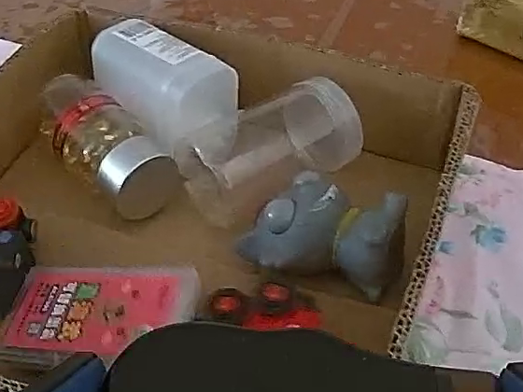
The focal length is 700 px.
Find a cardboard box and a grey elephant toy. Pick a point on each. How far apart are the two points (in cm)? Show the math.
Cardboard box: pixel (417, 119), depth: about 38.7 cm
Grey elephant toy: pixel (308, 229), depth: about 31.5 cm
Offset across the image: about 8.6 cm
Depth offset = 38.7 - 31.5 = 7.2 cm
Total distance = sqrt(offset across the image^2 + depth offset^2) = sqrt(8.6^2 + 7.2^2) = 11.2 cm
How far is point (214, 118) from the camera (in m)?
0.367
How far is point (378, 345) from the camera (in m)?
0.307
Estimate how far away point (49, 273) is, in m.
0.316
